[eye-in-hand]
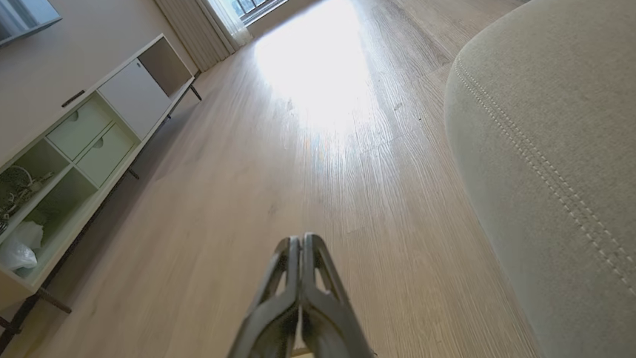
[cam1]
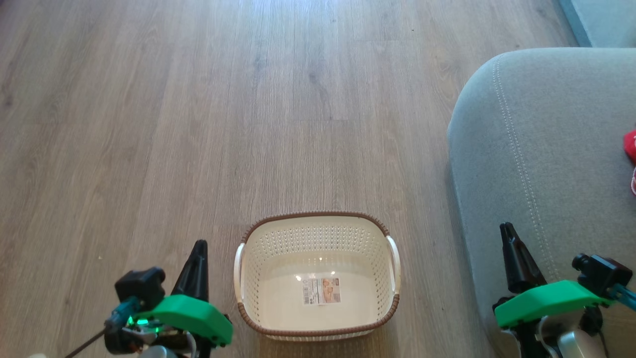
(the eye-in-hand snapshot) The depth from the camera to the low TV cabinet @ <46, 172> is 139.9 cm.
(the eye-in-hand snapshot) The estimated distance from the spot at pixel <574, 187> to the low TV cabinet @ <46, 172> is 170.5 cm.
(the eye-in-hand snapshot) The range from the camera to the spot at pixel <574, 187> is 23.4 cm.
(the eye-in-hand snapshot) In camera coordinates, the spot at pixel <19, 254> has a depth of 113.8 cm.
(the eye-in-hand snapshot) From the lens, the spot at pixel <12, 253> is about 112.2 cm away.
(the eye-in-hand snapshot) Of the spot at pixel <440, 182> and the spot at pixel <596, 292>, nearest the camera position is the spot at pixel <596, 292>.
